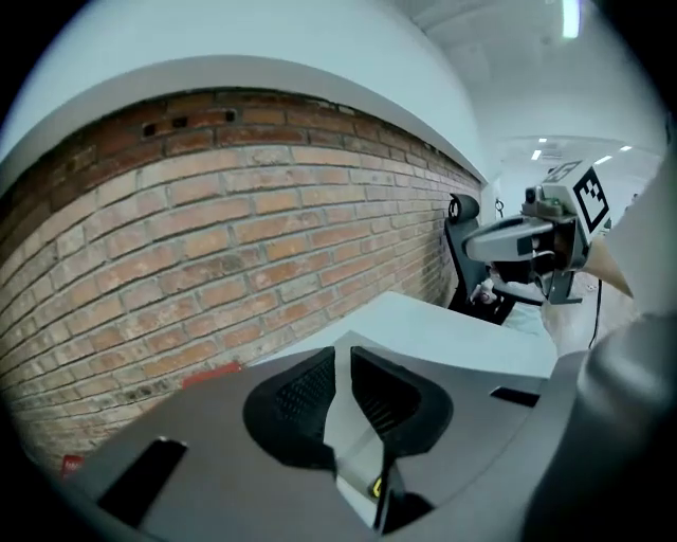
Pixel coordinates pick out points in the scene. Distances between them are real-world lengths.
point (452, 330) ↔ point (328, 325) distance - 36.9 centimetres
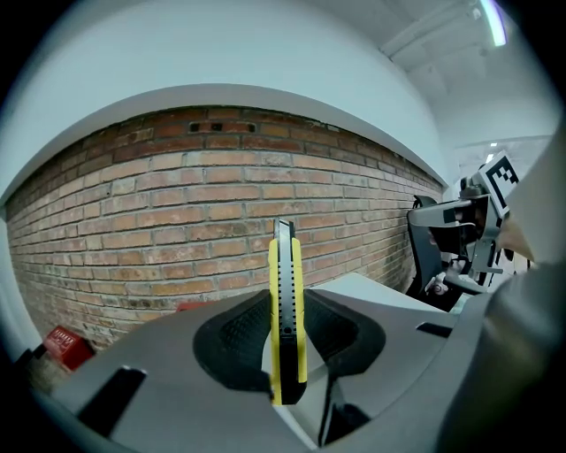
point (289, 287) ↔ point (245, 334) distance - 4.7 centimetres
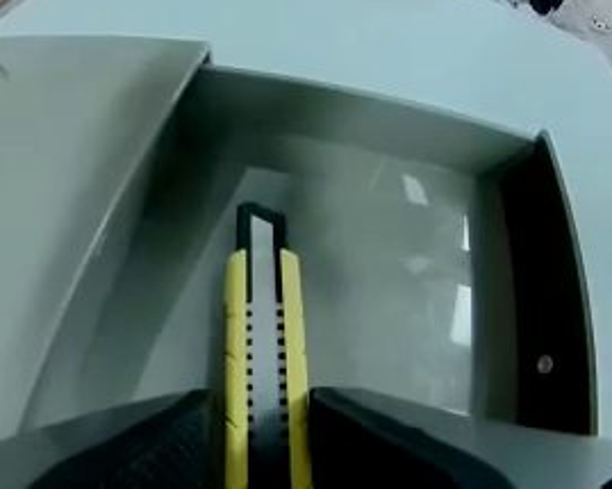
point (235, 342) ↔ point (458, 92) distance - 20.4 centimetres
